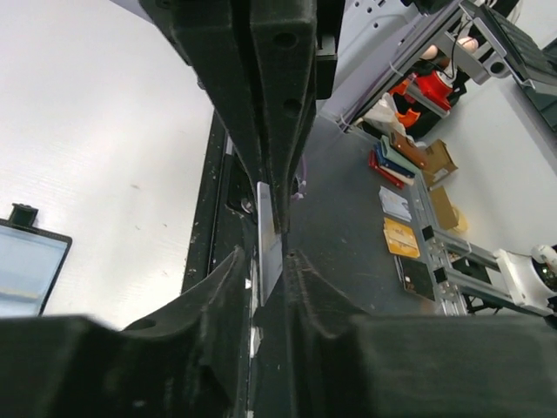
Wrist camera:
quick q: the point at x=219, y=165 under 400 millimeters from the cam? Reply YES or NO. NO.
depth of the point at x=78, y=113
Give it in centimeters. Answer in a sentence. The point at x=78, y=113 is at a depth of 46.5 centimeters.
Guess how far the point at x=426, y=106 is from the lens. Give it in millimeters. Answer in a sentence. In this image, the depth of the point at x=426, y=106 is roughly 1410 millimeters.
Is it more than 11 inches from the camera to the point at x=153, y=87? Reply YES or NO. YES.
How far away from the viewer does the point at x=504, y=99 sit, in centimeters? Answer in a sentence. Seen from the camera, the point at x=504, y=99 lies at a depth of 239.3 centimeters.
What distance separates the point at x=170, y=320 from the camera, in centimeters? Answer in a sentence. In camera coordinates, the point at x=170, y=320 has a depth of 7.2 centimeters.
